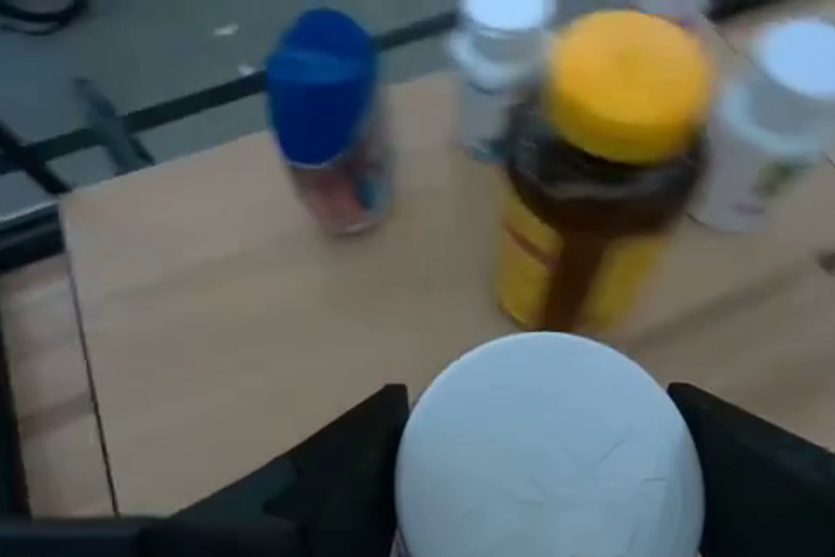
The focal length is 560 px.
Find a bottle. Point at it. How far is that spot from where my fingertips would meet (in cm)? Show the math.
Where the fingertips would meet: at (543, 414), depth ≈ 11.0 cm
Bottle: at (789, 101), depth ≈ 22.2 cm
Ahead = object depth − fingertip depth = 22.2 − 11.0 = 11.2 cm
Right of the fingertips ≈ 10.9 cm
Down from the fingertips ≈ -10.5 cm
Total distance = √(ahead² + right² + down²) = √(11.2² + 10.9² + (-10.5)²) = 18.8 cm
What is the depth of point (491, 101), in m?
0.271
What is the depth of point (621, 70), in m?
0.159
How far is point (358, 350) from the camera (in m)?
0.267
